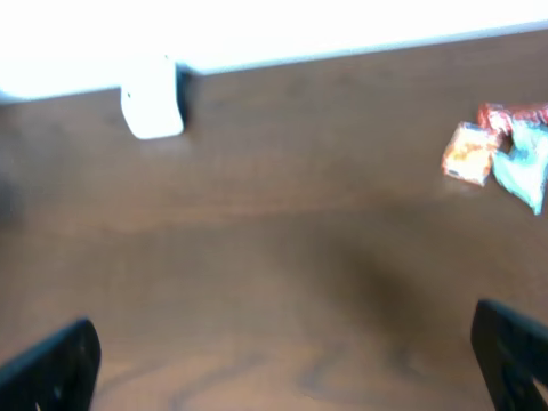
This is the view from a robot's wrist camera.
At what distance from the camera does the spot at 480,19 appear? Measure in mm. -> around 654 mm
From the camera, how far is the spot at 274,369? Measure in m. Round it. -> around 0.39 m
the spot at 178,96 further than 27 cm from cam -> yes
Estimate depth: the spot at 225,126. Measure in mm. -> around 625 mm
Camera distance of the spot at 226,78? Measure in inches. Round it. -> around 28 in
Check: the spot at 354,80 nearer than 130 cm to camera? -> yes
